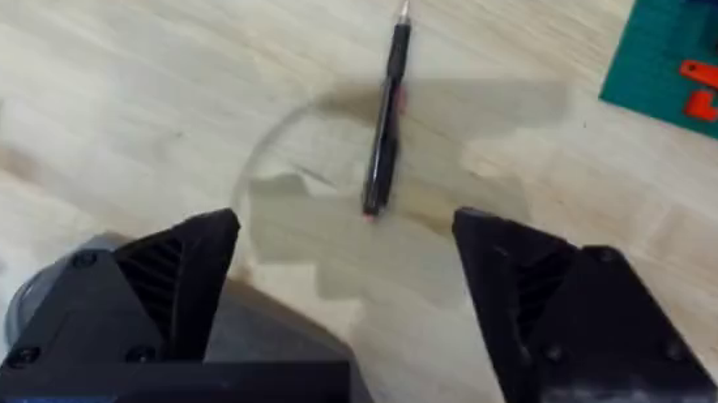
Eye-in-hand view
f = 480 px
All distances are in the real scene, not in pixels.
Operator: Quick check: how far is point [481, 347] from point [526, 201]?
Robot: Approx. 11.0 cm
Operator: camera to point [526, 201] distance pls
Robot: Approx. 33.6 cm
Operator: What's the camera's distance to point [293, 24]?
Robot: Approx. 31.6 cm
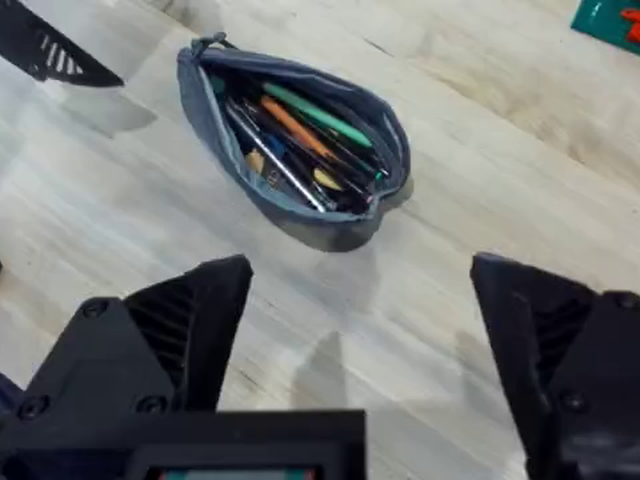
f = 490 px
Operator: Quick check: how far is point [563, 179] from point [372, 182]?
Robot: Approx. 18.6 cm
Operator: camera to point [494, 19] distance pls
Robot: Approx. 49.2 cm
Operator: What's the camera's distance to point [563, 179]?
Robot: Approx. 44.5 cm
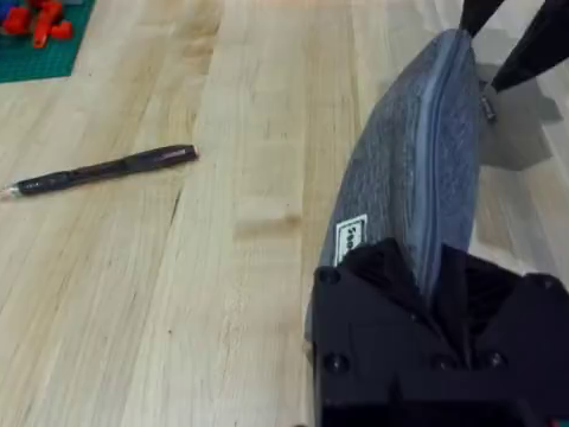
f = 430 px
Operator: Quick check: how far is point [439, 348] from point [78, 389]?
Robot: Approx. 21.1 cm
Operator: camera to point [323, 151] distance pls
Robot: Approx. 33.3 cm
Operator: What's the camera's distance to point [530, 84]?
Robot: Approx. 36.5 cm
